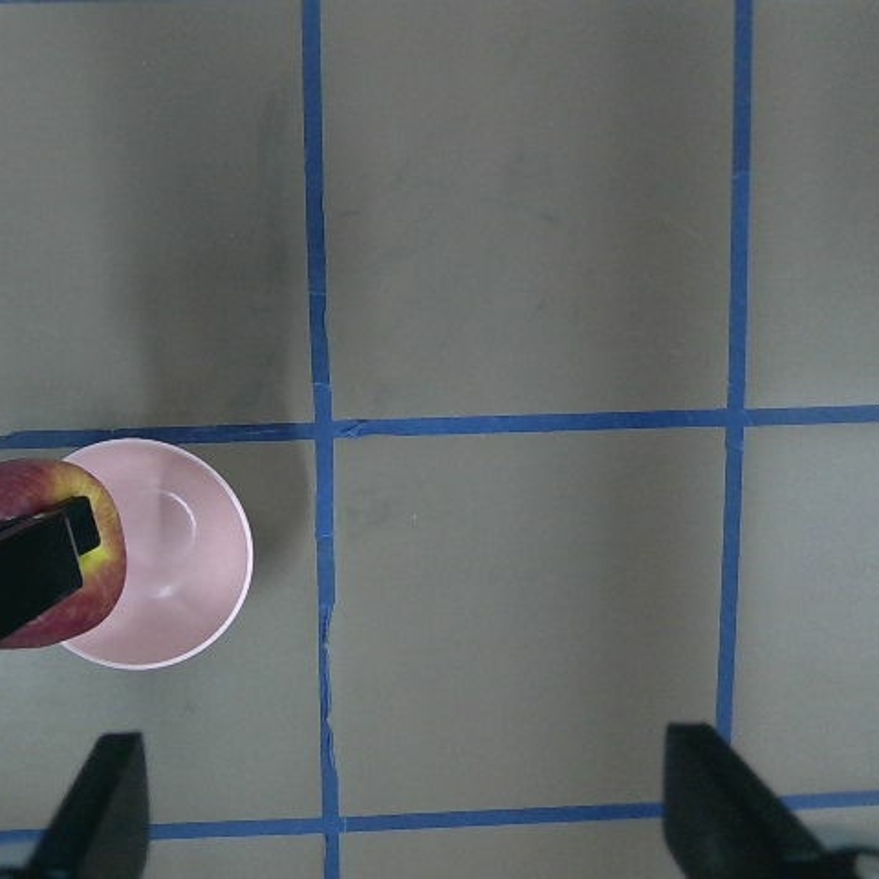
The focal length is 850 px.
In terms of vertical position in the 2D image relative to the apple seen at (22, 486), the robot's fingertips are further down.
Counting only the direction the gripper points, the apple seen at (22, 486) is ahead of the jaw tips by 0.176 meters.
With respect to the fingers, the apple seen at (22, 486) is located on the left.
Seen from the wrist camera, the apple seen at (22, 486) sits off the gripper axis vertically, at 0.022 meters up.
